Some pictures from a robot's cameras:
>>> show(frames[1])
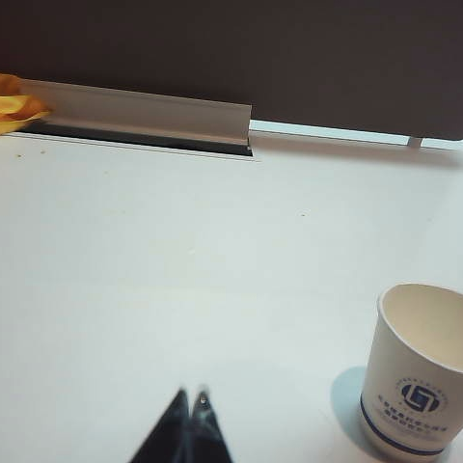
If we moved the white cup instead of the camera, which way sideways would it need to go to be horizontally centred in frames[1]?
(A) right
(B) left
B
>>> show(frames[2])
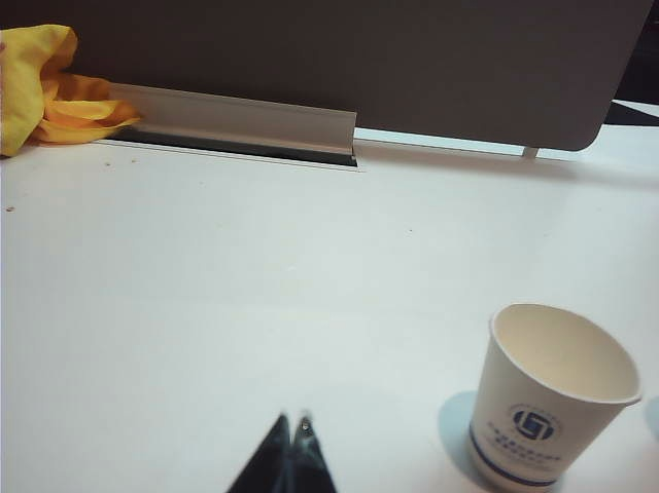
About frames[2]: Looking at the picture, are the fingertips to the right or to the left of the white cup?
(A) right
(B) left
B
